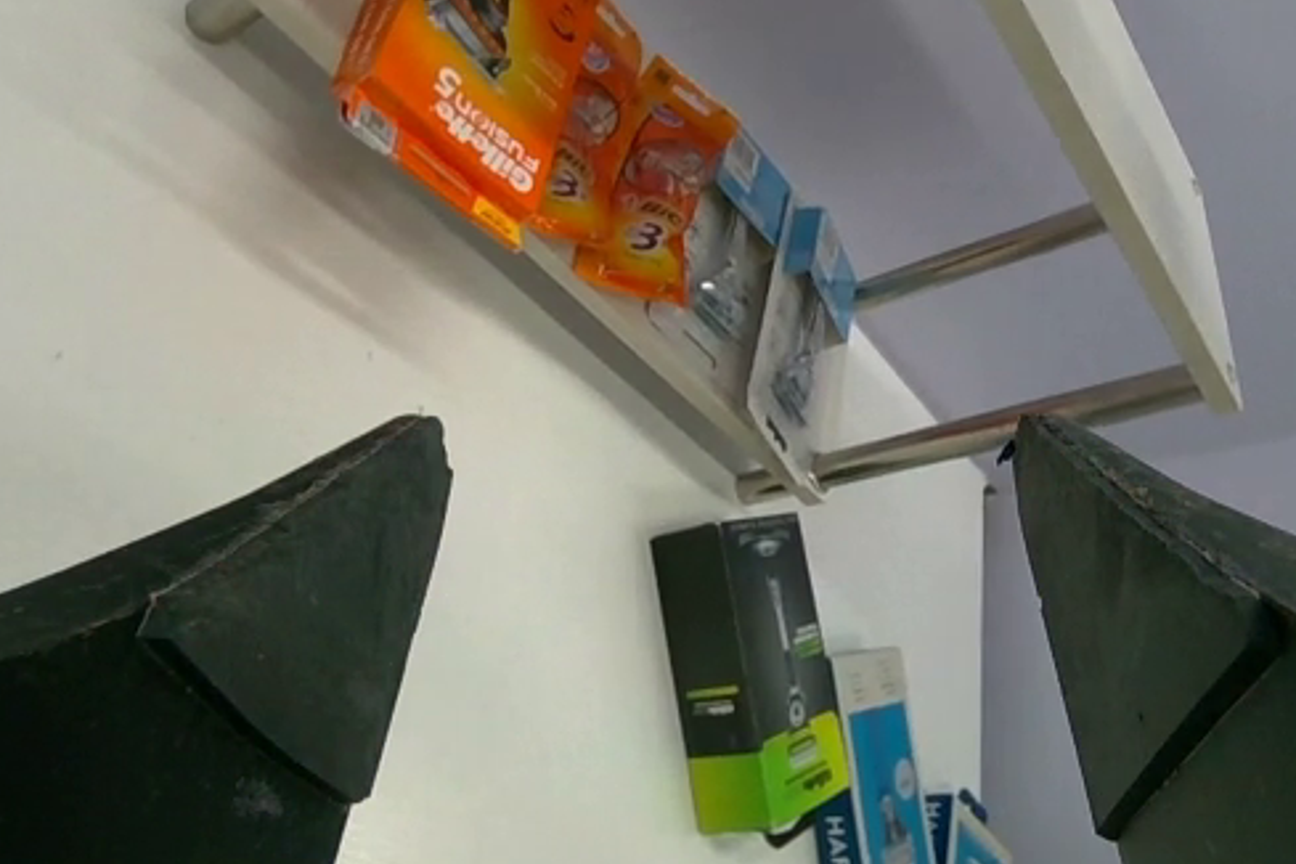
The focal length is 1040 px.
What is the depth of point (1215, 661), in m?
0.085
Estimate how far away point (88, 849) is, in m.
0.073
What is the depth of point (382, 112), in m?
0.429
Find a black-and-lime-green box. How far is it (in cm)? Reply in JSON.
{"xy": [748, 663], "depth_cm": 61.7}
